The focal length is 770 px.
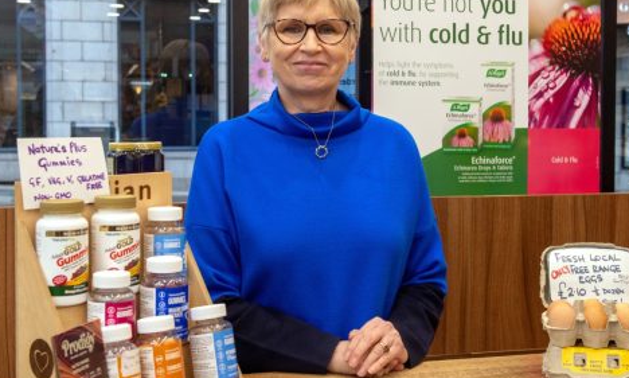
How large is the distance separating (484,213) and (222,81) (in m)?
1.21

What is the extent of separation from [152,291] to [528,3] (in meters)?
2.60

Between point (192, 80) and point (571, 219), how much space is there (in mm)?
1681

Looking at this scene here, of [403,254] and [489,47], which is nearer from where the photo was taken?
[403,254]

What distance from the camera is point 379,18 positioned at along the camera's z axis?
3133 mm

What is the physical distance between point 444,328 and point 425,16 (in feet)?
4.19

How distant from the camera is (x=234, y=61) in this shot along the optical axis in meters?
3.10

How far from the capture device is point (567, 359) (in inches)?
54.3

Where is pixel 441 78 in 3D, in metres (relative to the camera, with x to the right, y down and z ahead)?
(0.53, -0.46, 3.21)

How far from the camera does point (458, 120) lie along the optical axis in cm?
323

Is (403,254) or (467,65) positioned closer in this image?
(403,254)

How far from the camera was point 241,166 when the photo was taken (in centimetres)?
166

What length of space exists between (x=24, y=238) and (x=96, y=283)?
0.39 ft

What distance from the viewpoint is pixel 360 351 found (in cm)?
148

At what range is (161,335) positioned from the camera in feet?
3.68

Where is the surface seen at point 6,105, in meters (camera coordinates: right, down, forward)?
(-1.25, -0.34, 3.15)

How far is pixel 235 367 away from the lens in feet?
3.96

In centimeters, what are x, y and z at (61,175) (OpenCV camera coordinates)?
(-39, -2, 120)

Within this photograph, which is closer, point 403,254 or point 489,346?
point 403,254

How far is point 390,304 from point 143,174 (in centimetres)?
72

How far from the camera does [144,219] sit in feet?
4.08
